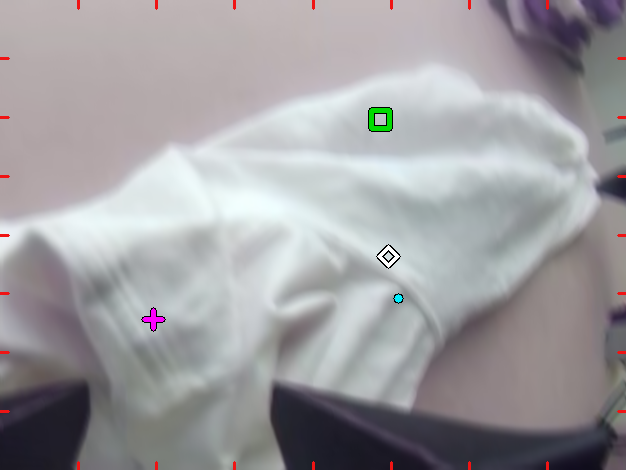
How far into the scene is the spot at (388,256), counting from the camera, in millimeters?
approximately 205 millimeters
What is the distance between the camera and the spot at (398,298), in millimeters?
approximately 201 millimeters
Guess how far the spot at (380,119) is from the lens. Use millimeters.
approximately 244 millimeters
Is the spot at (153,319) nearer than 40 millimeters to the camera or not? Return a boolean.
false
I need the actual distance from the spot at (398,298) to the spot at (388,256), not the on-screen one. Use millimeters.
approximately 20 millimeters
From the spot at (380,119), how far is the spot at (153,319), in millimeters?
approximately 187 millimeters
